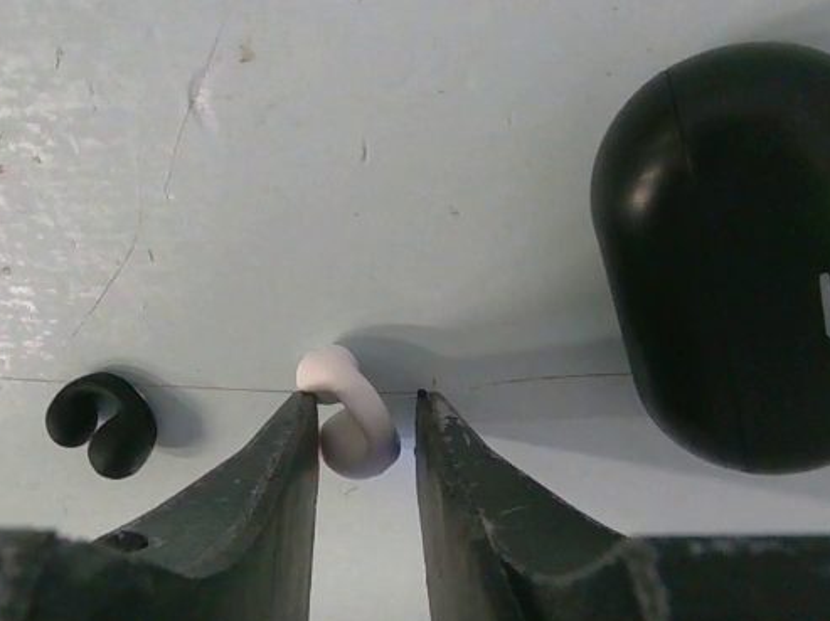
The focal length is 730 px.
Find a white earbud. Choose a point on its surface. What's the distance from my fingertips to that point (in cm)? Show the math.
Where the fingertips would meet: at (367, 406), depth ≈ 14.9 cm
White earbud: at (356, 433), depth ≈ 14.4 cm
Ahead = object depth - fingertip depth = 14.4 - 14.9 = -0.5 cm
Right of the fingertips ≈ -0.2 cm
Down from the fingertips ≈ 0.5 cm
Total distance = sqrt(ahead^2 + right^2 + down^2) = sqrt((-0.5)^2 + (-0.2)^2 + 0.5^2) = 0.7 cm
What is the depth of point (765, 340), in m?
0.10
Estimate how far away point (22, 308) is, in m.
0.17
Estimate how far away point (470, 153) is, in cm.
12.2
